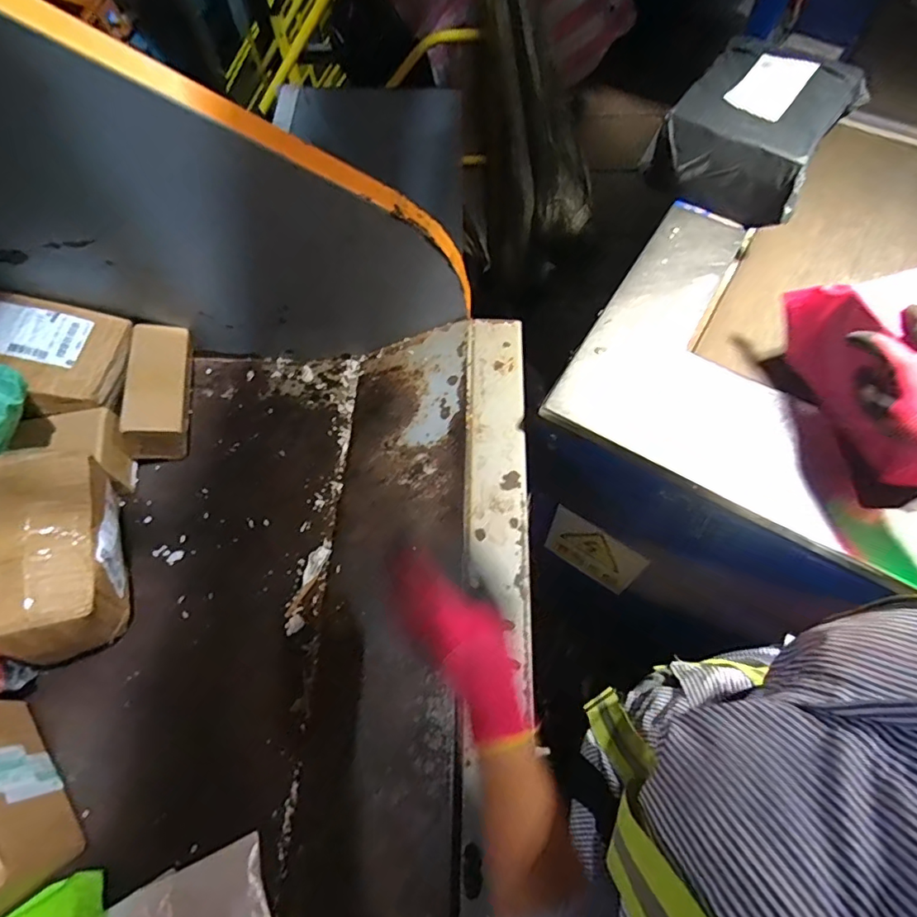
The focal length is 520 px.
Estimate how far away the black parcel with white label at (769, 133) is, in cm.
72.9
